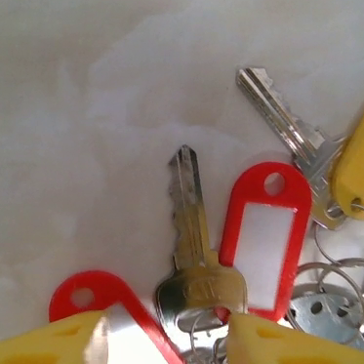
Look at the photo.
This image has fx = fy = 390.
| the silver key located at (289, 131) distance to camera (cm) | 10.5 |
| viewer distance to the point at (249, 62) (cm) | 9.9 |
| the point at (24, 94) distance from lens (cm) | 8.6 |
| the point at (146, 193) observed depth (cm) | 9.7 |
| depth of the red tag located at (137, 359) (cm) | 10.2 |
| the brass key located at (196, 247) distance from lens (cm) | 10.1 |
| estimated 3D distance, the silver key located at (289, 131) to the red tag located at (137, 359) (cm) | 7.4 |
| range the point at (112, 308) to the brass key located at (196, 247) (cm) | 2.7 |
